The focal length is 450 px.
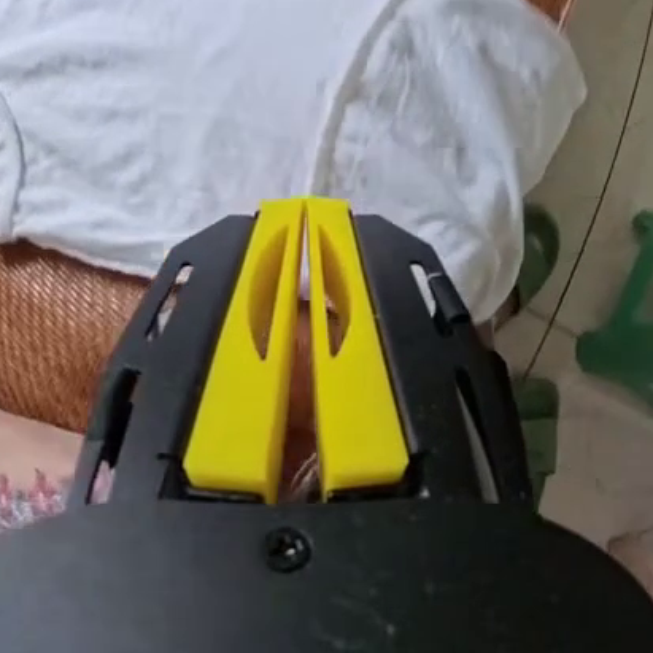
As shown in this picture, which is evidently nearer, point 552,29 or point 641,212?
point 552,29

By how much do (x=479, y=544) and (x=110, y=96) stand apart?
0.26 m

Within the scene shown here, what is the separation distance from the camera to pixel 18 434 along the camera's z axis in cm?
18.2

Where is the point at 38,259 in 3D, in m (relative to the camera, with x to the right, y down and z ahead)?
(-0.157, -0.028, 0.212)

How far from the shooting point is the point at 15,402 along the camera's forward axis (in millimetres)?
215

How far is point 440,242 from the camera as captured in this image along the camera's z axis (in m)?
0.21

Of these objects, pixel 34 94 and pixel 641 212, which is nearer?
pixel 34 94

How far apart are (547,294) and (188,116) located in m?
0.66

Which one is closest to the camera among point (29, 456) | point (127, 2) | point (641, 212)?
point (29, 456)

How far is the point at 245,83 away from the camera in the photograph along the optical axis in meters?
0.21

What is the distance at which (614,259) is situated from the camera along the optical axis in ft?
2.25

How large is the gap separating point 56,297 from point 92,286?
0.92 inches

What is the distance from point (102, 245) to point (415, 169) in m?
0.16

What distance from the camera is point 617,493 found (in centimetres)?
71.0

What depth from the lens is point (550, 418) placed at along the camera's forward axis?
647 millimetres

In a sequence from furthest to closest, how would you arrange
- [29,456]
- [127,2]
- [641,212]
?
1. [641,212]
2. [127,2]
3. [29,456]

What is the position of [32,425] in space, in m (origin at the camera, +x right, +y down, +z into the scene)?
(-0.144, 0.057, 0.196)

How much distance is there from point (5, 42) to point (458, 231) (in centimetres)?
31.7

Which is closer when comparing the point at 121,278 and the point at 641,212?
the point at 121,278

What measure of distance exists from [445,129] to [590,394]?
667 mm

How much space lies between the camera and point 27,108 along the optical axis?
209 mm

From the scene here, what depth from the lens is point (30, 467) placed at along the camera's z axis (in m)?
0.16

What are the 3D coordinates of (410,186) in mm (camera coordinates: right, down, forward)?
(42, -67, 207)
